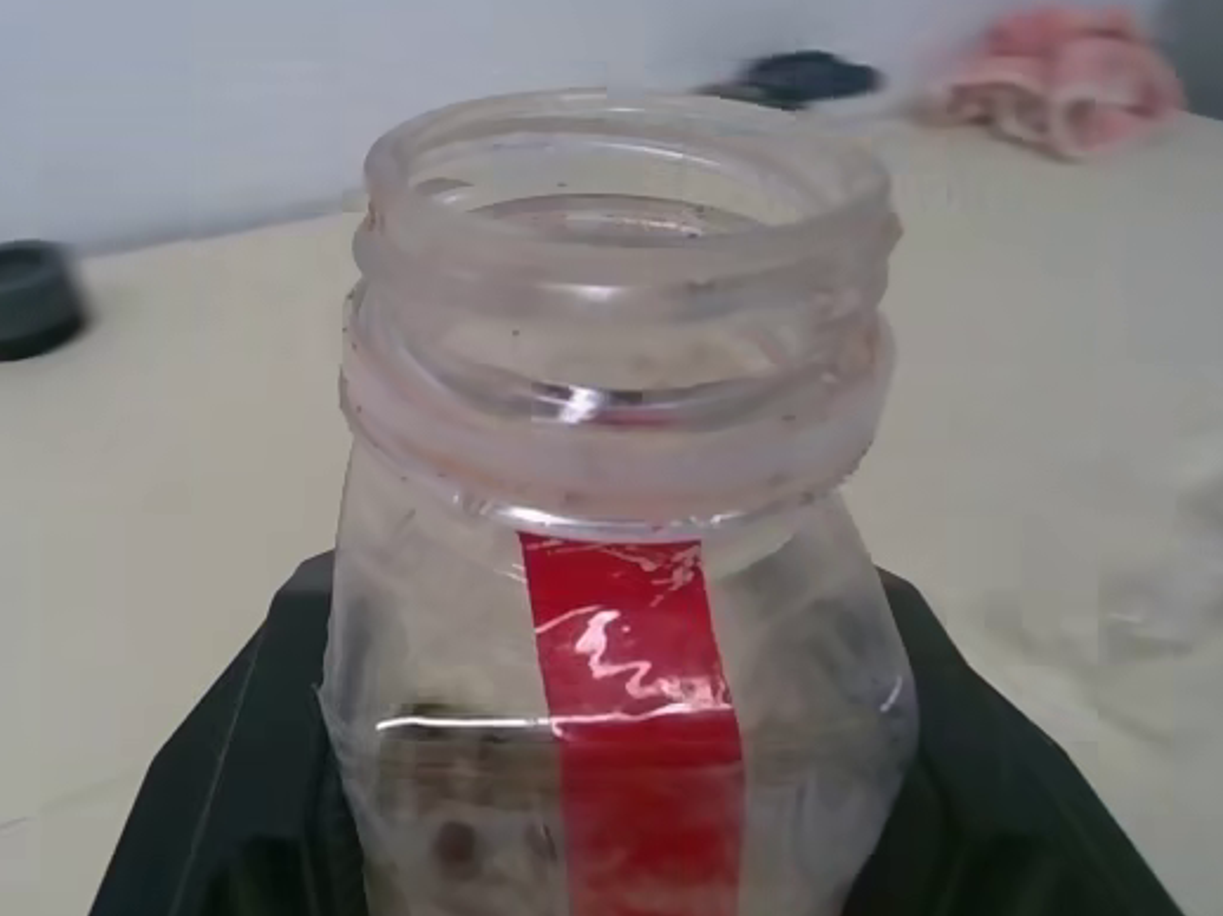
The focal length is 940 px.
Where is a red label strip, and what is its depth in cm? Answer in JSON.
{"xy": [631, 671], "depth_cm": 6.0}
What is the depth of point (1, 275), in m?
0.445
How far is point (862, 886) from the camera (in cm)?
6.7
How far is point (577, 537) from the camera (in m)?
0.063
